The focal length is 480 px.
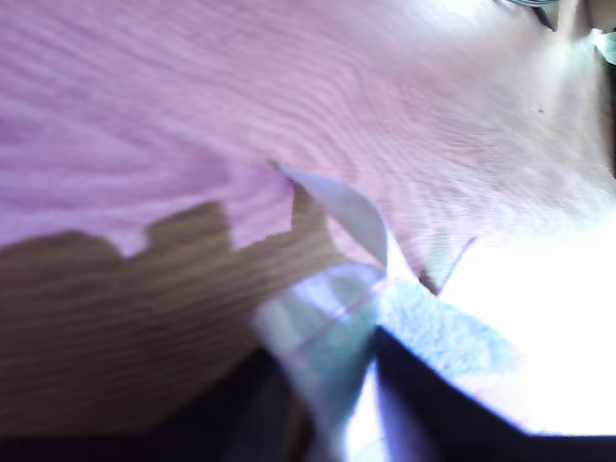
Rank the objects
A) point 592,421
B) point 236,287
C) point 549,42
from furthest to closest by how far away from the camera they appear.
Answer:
point 592,421 > point 549,42 > point 236,287

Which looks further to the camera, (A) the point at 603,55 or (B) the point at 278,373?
(A) the point at 603,55

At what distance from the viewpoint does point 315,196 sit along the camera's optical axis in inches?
6.34

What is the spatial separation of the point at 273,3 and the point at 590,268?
1.576 ft

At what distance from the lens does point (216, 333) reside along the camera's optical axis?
129 mm

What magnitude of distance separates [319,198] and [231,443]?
3.75 inches

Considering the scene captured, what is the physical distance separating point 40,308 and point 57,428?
25mm

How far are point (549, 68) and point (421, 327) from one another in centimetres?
33.4

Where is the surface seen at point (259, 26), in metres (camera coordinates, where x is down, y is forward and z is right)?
(-0.061, 0.144, -0.014)

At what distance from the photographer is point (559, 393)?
1.305 feet

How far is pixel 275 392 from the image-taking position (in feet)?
0.35

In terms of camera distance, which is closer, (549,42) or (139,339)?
(139,339)

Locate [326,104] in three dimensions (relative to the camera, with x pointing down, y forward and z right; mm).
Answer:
(-44, 168, 6)

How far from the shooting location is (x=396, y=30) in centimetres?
20.5

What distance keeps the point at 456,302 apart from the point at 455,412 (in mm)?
171

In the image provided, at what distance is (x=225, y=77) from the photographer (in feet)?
0.44

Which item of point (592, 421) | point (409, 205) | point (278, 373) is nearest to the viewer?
point (278, 373)

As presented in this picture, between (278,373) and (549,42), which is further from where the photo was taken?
(549,42)

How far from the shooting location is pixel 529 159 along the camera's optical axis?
346 mm

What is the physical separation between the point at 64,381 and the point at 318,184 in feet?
0.31

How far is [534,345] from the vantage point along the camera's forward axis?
34.8 cm

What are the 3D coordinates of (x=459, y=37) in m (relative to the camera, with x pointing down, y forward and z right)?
(-0.101, 0.254, 0.079)

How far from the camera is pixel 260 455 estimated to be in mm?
97
